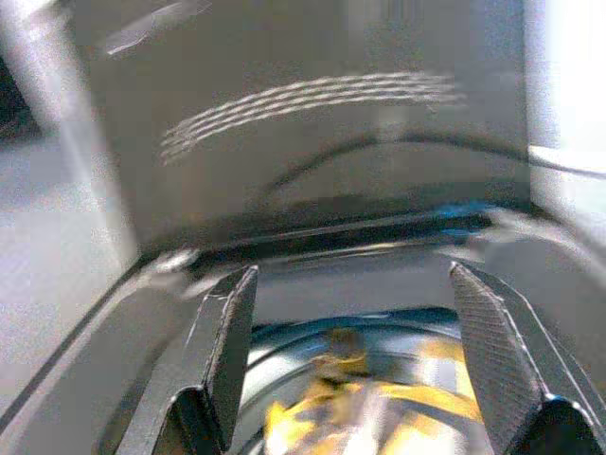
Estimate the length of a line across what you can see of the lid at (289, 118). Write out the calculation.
Real size ≈ 36.8 cm
Endpoints: (103, 125), (525, 111)
Size in pixels = √((525 - 103)² + (125 - 111)²) = 422 px
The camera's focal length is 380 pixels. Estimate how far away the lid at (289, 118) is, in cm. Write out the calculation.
Distance from the camera = focal length · real size / size in pixels = 380 · 36.8 / 422 = 33.1 cm
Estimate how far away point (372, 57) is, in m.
0.308
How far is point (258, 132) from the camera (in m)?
0.337
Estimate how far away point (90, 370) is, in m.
0.304
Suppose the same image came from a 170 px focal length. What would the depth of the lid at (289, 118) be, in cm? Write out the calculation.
Distance from the camera = focal length · real size / size in pixels = 170 · 36.8 / 422 = 14.8 cm
